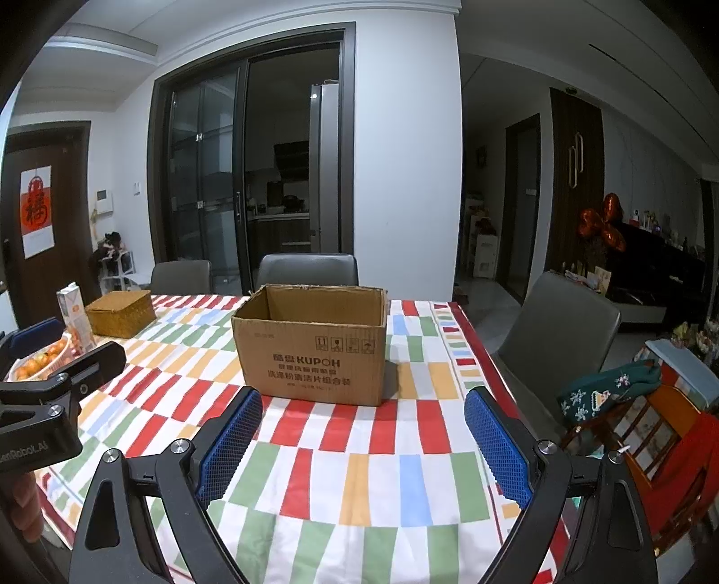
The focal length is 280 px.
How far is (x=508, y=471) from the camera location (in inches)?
2.78

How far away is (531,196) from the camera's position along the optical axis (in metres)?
2.49

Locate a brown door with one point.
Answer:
(50,216)

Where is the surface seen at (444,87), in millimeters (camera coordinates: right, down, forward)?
(449, -1236, 1131)

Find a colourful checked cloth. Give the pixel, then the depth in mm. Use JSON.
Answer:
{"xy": [360, 472], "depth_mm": 315}

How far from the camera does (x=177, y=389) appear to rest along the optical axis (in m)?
0.44

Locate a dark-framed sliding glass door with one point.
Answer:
(211,180)

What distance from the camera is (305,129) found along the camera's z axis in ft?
10.11

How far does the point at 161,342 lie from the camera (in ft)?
1.92

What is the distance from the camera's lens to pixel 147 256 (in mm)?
1692

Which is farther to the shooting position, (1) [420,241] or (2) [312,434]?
(1) [420,241]

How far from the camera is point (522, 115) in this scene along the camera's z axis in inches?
85.93

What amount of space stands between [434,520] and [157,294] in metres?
1.22

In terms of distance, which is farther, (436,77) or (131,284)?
(131,284)

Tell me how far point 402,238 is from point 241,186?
108.5 cm

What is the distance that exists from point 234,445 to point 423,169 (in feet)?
5.09

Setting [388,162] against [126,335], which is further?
[388,162]

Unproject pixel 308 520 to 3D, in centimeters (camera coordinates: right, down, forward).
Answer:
(-6.3, 24.2, 24.6)

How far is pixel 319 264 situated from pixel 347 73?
119.7 cm

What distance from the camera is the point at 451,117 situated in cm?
120.8
